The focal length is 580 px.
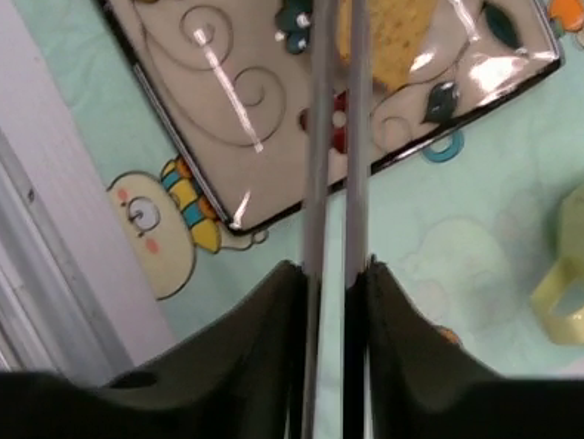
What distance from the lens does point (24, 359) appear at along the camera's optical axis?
1.135 feet

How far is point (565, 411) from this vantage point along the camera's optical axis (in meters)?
0.031

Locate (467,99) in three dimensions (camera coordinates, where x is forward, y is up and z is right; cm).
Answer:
(30.9, 6.6, 9.7)

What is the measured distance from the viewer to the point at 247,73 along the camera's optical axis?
1.043ft

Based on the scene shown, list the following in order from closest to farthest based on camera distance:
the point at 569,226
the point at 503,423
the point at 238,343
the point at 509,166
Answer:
the point at 503,423, the point at 238,343, the point at 569,226, the point at 509,166

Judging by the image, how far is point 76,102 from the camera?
1.089 ft

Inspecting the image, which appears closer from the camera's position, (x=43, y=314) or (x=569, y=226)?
(x=569, y=226)

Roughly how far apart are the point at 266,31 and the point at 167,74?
2.27 inches

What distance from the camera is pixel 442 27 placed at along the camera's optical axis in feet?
1.025

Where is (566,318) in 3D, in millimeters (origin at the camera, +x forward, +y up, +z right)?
(239, -43, 119)

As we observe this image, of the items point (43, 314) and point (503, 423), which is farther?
point (43, 314)

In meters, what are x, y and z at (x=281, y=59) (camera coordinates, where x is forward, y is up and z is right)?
(0.318, 0.087, -0.005)

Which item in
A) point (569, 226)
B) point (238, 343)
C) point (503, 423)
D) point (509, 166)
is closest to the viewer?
point (503, 423)

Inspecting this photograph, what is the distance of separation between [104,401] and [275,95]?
0.943 feet

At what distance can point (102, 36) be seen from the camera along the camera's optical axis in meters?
0.328

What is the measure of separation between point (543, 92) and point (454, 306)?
137 millimetres

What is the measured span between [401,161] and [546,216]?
0.094 meters

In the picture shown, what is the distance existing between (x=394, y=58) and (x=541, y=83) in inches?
3.83

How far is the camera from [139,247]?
0.338 metres

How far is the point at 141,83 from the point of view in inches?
12.34

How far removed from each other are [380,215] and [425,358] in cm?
25.1

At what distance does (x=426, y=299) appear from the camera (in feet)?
1.103

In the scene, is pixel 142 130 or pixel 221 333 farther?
pixel 142 130
